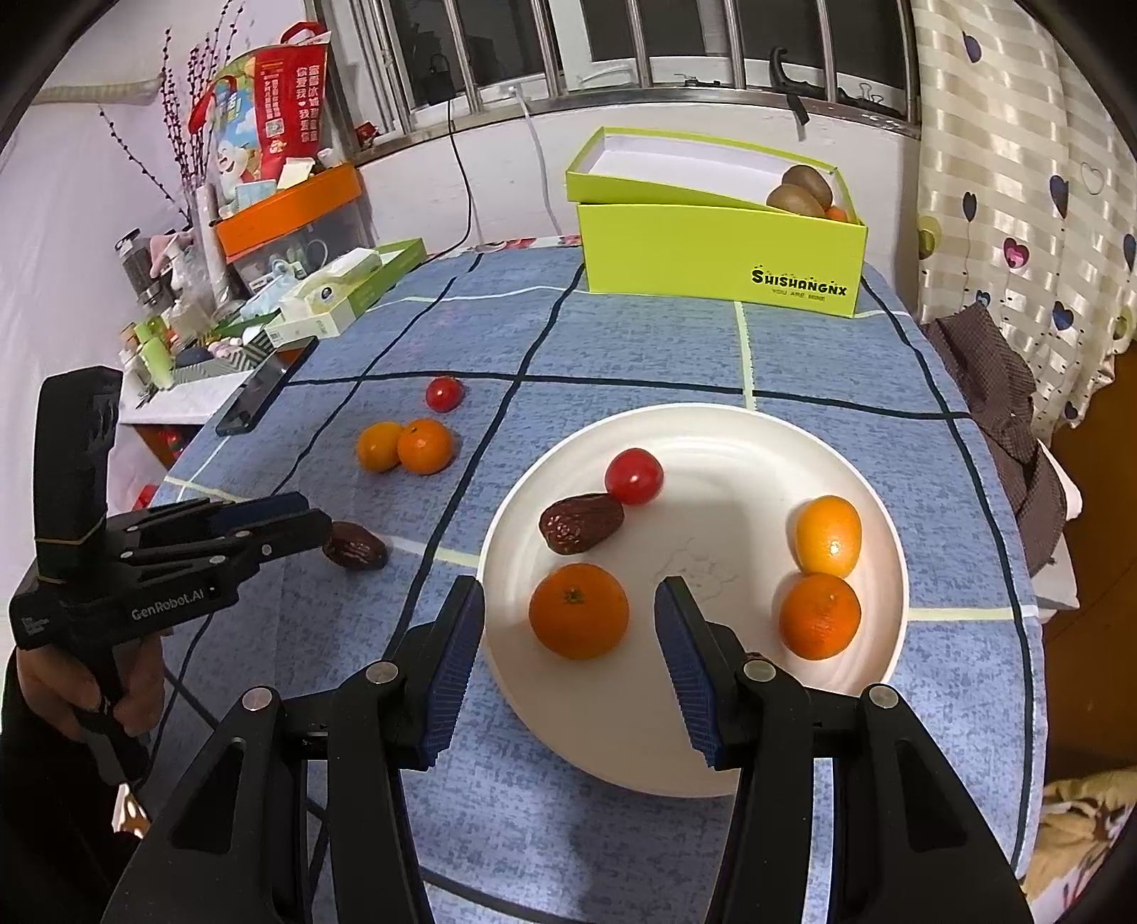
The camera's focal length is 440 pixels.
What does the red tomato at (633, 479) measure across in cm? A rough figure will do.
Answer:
3 centimeters
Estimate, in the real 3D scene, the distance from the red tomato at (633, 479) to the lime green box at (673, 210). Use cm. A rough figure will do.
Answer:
26 centimeters
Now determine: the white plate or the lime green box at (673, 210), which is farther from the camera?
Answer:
the lime green box
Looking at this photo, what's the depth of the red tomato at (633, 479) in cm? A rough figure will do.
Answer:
21 centimeters
